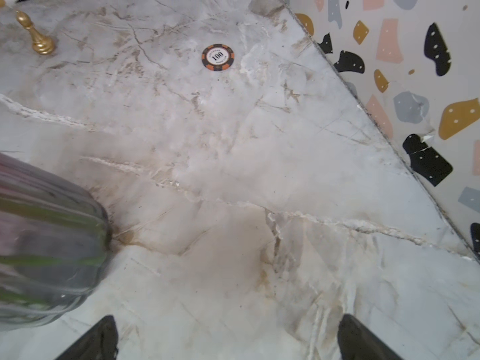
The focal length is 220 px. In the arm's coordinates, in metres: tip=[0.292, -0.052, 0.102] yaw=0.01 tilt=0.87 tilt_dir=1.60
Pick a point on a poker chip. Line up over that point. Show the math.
Poker chip: at (218, 53)
Going straight down, the gripper lands at: (232, 315)
Error right in the image ≈ -0.016 m
Error up in the image ≈ 0.270 m
Image right, in the arm's axes = (cos(yaw), sin(yaw)) = (cos(0.01), sin(0.01)) = (1.000, 0.010)
Image up, in the arm's axes = (-sin(yaw), cos(yaw)) = (-0.010, 1.000)
Move = error right × image right + error up × image up = -0.016 × (1.000, 0.010) + 0.270 × (-0.010, 1.000) = (-0.019, 0.270) m
Goal = tip + move = (0.292, -0.052) + (-0.019, 0.270) = (0.273, 0.218) m
Distance to move = √((-0.019)² + 0.270²) = 0.271 m
Already lined up (within 0.02 m)? 0.271 ≥ 0.02, so no
